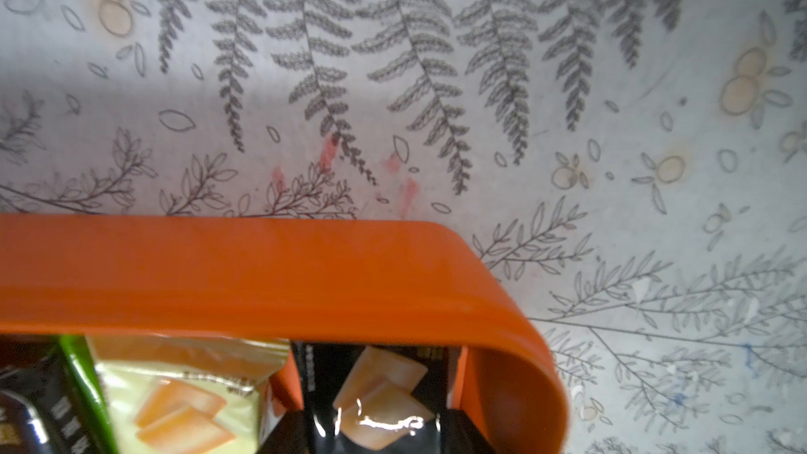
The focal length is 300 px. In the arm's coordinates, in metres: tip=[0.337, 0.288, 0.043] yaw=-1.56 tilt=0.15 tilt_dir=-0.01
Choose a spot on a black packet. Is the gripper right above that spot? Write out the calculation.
Black packet: pixel (353, 414)
Where the gripper would land: (375, 426)
Gap right in the image ≈ -0.006 m
Gap up in the image ≈ 0.012 m
Image right, in the arm's axes = (cos(yaw), sin(yaw)) = (cos(-1.56), sin(-1.56)) = (0.011, -1.000)
Image up, in the arm's axes = (-sin(yaw), cos(yaw)) = (1.000, 0.011)
Move = gap right × image right + gap up × image up = -0.006 × (0.011, -1.000) + 0.012 × (1.000, 0.011) = (0.012, 0.006) m
Target = tip + move = (0.337, 0.288) + (0.012, 0.006) = (0.349, 0.294) m
Distance to move = √(0.012² + 0.006²) = 0.013 m
Lined up (within 0.02 m)? 0.013 < 0.02, so yes
